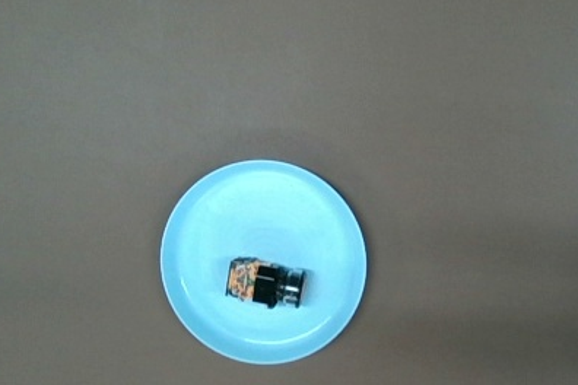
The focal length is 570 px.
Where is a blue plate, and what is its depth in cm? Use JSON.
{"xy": [266, 260], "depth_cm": 52.1}
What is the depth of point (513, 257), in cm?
51.2
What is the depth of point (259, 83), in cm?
49.9
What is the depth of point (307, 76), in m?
0.496
